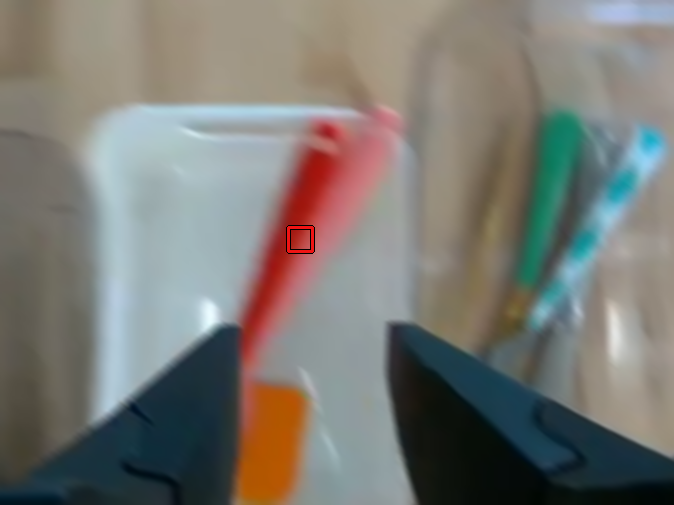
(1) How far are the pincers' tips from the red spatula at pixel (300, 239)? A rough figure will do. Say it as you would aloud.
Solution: six inches
